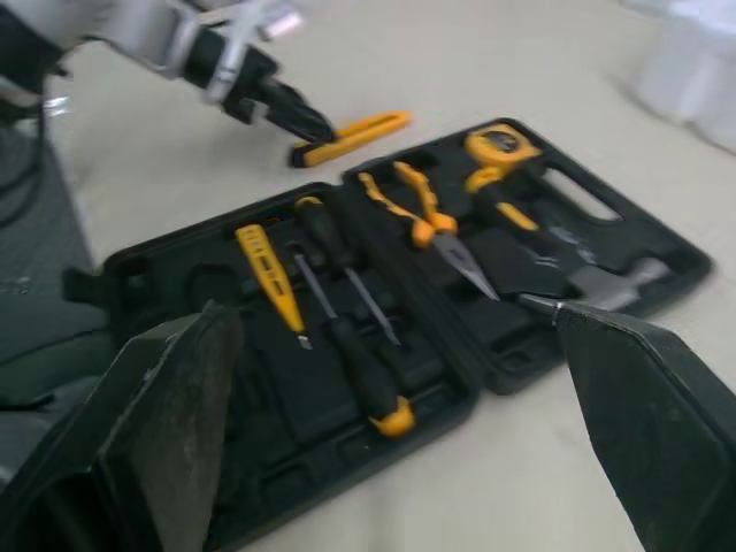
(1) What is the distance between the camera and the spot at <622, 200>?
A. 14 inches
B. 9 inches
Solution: A
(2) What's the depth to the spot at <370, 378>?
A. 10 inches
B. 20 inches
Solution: A
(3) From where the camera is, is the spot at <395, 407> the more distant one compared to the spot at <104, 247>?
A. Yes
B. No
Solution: B
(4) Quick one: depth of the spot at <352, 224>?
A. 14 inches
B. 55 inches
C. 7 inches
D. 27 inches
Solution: A
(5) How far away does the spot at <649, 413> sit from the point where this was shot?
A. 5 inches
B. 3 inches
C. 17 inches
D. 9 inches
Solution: B
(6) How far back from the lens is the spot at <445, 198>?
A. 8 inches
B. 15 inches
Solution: B
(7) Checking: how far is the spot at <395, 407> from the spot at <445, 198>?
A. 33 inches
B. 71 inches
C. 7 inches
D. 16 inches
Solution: C
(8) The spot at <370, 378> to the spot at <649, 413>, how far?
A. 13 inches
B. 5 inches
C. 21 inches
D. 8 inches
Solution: D
